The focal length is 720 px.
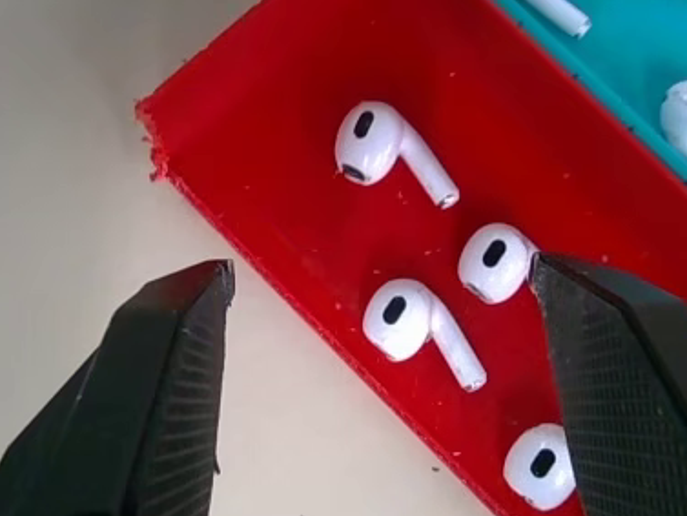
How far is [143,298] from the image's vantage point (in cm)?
8.3

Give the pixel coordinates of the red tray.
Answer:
[254,79]

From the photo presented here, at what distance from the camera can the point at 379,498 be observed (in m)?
0.18

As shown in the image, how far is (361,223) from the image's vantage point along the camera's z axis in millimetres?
187

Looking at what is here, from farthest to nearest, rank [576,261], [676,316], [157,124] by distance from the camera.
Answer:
[157,124] → [576,261] → [676,316]

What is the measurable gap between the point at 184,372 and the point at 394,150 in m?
0.12

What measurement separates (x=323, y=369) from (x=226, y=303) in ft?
0.27

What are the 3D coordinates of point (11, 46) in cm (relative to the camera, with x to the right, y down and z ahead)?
(-8.9, -5.7, 19.1)

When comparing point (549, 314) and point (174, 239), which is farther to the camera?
point (174, 239)

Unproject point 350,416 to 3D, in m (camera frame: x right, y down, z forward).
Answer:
(0.002, 0.040, 0.184)

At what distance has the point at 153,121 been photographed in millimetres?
159

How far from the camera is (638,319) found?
0.240ft

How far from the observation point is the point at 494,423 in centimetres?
17.9

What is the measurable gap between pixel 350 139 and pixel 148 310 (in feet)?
0.35

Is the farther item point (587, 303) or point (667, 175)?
point (667, 175)

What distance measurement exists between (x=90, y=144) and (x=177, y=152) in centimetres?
2.7

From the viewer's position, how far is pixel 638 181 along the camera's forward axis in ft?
0.57

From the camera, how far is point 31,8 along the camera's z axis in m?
0.19
